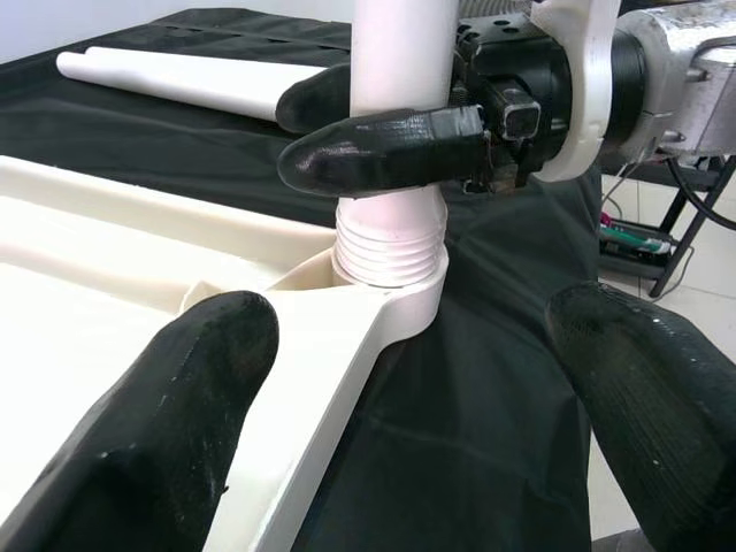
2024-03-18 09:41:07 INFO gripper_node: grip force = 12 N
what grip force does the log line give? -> the log gives a grip force of 12 N.
Say whether the spot at (706, 93) is located less than 0.32m from the camera that shot this. Return a boolean. -> True
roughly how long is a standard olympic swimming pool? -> an olympic swimming pool is 50 metres long.
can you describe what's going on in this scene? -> a robot gripper with dark fingers is holding an upright tube at the corner of a pale plastic frame or tray. more tubing lies on the dark fabric behind it, and two dark fingers show in the foreground. a tiled floor and some equipment can be seen off to the right.
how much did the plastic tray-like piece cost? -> can't tell from the photo
From this vantage point, how far off is the spot at (704, 114) in meters? Just the number. -> 0.167
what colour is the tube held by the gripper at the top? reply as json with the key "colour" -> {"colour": "white"}
How far from the black cloth at (483, 378) is the round socket at (391, 294) in meters? Just the number. -> 0.056
